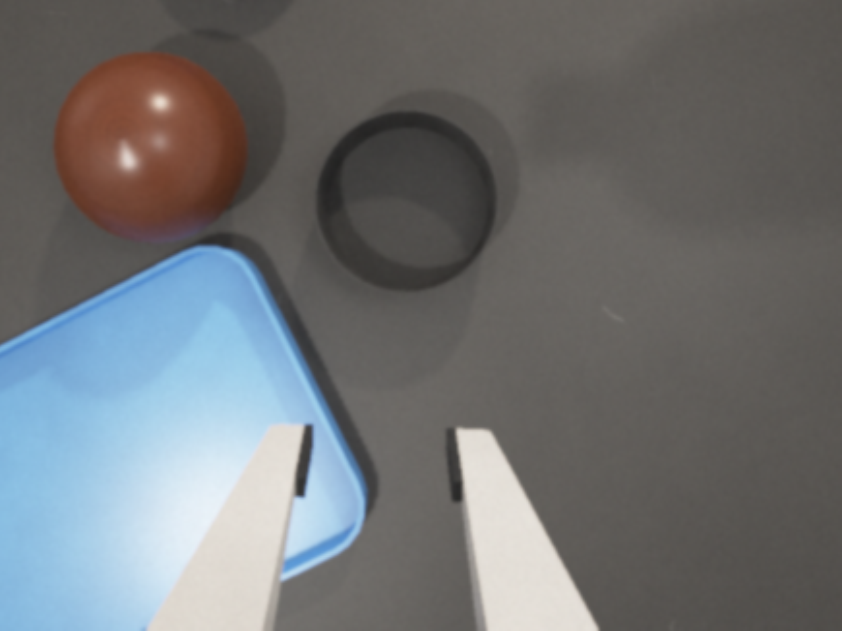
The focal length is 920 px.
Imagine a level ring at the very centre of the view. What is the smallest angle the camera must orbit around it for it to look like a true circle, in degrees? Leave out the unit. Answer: 2
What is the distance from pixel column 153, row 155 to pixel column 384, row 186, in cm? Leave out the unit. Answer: 9.3
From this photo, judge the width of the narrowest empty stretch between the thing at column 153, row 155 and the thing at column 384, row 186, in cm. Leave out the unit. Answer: 2.5
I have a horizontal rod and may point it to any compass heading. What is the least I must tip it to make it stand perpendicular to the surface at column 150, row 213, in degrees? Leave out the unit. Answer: 40
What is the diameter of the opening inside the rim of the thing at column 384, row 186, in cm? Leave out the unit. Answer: 6.3
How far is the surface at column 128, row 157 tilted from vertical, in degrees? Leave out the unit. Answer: 78
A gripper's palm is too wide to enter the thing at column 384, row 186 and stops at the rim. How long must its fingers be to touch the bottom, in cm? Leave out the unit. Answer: 2.5
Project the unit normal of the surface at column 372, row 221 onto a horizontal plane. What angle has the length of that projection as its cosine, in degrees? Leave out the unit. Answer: 90
